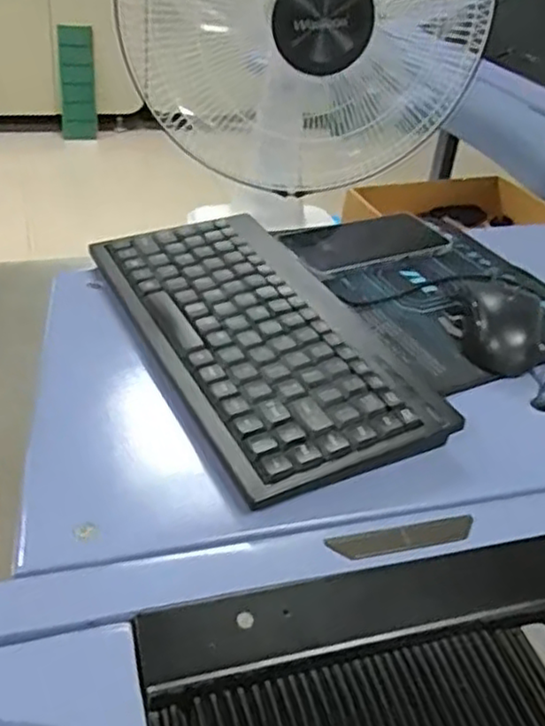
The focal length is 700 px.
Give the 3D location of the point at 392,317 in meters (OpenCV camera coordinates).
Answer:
(0.096, -0.037, 0.560)

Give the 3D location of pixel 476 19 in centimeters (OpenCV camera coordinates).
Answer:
(27.6, -46.5, 91.8)

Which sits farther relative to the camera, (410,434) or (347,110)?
(347,110)

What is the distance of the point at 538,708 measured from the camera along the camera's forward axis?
1.052 ft

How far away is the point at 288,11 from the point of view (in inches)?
32.38

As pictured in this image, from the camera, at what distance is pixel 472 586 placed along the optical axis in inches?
14.44

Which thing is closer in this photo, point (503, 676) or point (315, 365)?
point (503, 676)

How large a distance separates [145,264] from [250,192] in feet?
1.77

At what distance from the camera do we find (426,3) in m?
0.92

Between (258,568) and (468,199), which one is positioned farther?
(468,199)

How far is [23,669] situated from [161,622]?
0.200 ft

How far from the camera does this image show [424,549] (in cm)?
38.2

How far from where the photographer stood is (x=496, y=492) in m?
0.42

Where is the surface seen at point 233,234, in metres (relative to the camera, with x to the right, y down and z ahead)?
(-0.033, -0.109, 0.589)

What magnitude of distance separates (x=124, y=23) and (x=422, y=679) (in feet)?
2.91

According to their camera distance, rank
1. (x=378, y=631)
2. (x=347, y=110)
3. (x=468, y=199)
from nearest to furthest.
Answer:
1. (x=378, y=631)
2. (x=347, y=110)
3. (x=468, y=199)

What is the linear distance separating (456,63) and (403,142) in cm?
12.7

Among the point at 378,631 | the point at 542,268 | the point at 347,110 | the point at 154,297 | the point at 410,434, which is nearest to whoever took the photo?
the point at 378,631

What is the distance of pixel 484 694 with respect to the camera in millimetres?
323

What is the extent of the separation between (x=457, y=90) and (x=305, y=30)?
0.818ft

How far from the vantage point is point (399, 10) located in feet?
3.04

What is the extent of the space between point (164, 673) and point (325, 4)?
0.77 metres

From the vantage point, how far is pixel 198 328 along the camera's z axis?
486mm
